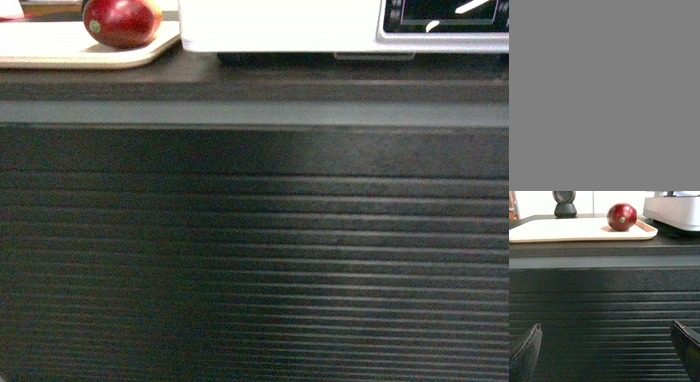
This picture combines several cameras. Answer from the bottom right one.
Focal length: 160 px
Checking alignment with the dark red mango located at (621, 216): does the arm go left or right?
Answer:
Right.
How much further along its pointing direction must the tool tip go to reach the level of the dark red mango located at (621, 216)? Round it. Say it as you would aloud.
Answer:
Thirty centimetres.
